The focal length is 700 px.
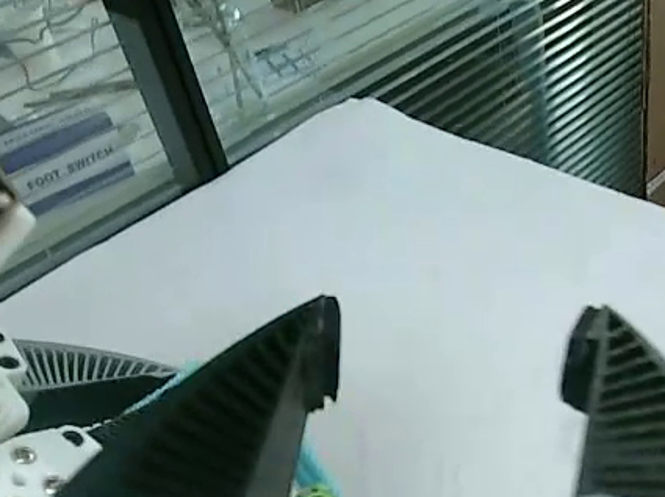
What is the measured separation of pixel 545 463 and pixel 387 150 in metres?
0.363

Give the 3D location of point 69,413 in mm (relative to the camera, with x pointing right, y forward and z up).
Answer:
(-76, 213, -47)

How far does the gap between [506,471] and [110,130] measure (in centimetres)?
50.7

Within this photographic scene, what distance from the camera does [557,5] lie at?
954mm

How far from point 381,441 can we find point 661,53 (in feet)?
2.836

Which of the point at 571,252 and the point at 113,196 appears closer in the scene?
the point at 571,252

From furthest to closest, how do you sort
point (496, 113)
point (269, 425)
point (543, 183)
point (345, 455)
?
point (496, 113) → point (543, 183) → point (345, 455) → point (269, 425)

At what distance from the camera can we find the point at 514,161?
24.77 inches

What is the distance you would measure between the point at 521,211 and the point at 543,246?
0.155 feet

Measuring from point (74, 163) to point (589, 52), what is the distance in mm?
737

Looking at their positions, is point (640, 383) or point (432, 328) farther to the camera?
point (432, 328)

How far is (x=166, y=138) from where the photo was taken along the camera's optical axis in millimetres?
734

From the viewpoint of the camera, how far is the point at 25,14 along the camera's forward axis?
25.01 inches

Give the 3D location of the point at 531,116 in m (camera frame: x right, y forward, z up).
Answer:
(0.290, 1.006, 0.193)

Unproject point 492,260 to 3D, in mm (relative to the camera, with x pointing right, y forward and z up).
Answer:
(123, 539, -9)

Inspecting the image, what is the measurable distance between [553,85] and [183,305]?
681 mm

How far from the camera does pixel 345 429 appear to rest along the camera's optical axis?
1.481 feet

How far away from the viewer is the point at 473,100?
3.080ft

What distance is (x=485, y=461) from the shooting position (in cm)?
41.3

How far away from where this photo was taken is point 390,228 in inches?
23.36

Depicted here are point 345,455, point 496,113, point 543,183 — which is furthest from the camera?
point 496,113

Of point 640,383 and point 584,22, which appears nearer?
point 640,383

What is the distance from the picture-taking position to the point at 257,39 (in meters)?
0.754
